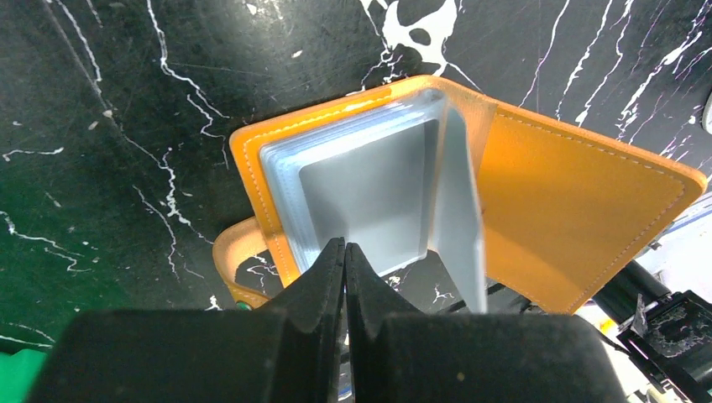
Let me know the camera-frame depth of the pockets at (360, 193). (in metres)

The pockets at (360, 193) sit 0.141 m from the camera.

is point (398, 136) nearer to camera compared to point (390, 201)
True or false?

true

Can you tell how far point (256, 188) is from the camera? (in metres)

The distance from the camera to point (256, 188) is 0.127 m.

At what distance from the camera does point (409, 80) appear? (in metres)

From the viewpoint of this photo, point (409, 80) is 0.129 m away.

